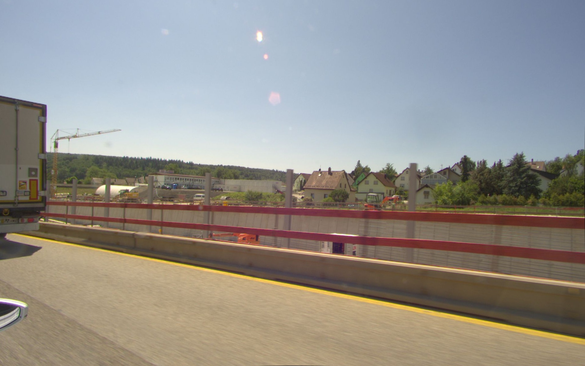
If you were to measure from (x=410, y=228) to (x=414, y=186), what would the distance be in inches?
54.4

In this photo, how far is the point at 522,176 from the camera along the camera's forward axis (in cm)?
5759

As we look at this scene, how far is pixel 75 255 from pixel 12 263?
1.14 metres

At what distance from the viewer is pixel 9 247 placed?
8127 millimetres

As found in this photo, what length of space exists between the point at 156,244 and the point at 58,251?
2729 mm

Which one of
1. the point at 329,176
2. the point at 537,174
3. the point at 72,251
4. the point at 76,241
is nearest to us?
the point at 72,251

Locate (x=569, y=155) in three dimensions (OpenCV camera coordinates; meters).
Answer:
(51.30, -5.98, 55.45)

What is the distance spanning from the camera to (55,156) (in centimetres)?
858

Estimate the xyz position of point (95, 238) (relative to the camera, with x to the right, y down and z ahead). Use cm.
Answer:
(-566, 136, 857)

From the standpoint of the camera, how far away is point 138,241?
745 cm

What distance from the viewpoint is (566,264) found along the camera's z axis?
23613 millimetres

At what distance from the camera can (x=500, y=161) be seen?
6464 centimetres

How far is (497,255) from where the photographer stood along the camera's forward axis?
26042mm

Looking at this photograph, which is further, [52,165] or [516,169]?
[516,169]

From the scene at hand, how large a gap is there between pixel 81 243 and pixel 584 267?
3233 centimetres

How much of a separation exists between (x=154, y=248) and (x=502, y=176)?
74696 mm

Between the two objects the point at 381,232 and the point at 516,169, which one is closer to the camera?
the point at 381,232

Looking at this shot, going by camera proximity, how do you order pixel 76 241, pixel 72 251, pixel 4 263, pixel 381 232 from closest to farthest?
1. pixel 4 263
2. pixel 72 251
3. pixel 76 241
4. pixel 381 232

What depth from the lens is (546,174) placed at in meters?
71.7

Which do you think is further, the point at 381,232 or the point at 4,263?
the point at 381,232

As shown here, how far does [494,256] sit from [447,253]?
3698 mm

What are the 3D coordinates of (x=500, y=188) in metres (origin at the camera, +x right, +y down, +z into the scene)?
(44.28, 0.03, 63.92)

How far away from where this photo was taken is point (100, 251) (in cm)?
764
